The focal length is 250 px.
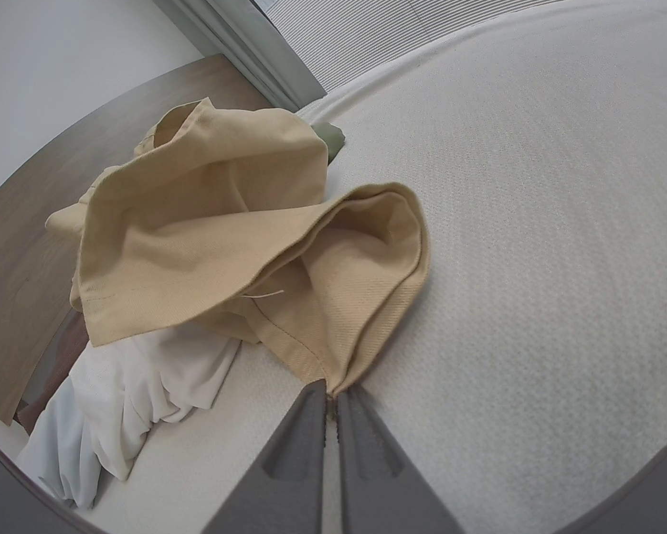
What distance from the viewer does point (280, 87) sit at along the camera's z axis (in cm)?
92.9

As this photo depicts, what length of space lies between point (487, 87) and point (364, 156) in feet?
0.34

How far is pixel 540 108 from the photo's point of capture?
0.272 feet

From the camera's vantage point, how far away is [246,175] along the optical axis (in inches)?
4.86

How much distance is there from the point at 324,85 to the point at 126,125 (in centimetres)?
82.4

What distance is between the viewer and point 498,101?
0.356ft

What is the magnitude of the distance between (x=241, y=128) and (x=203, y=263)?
73 mm

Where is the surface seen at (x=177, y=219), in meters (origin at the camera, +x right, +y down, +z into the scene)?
(-0.076, -0.022, 0.107)

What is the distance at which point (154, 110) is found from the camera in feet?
2.10

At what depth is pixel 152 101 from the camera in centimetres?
63.2

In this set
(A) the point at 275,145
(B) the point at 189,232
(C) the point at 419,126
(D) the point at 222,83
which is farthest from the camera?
(D) the point at 222,83

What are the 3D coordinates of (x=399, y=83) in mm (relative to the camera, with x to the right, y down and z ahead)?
(87, -238, 270)

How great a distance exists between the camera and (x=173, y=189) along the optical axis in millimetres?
103

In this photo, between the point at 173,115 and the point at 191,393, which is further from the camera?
the point at 173,115

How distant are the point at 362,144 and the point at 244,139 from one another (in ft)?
0.37

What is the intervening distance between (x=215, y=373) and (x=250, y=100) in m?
1.20

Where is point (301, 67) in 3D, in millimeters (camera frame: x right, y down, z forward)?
(-133, -833, 853)

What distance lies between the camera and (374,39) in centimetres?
75.5

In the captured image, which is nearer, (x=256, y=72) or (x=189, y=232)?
(x=189, y=232)

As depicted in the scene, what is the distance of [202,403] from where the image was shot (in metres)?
0.10

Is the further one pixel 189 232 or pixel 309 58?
pixel 309 58

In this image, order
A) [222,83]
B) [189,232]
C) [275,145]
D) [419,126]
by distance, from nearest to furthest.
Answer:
[189,232] < [275,145] < [419,126] < [222,83]

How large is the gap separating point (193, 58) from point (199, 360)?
1.37 meters
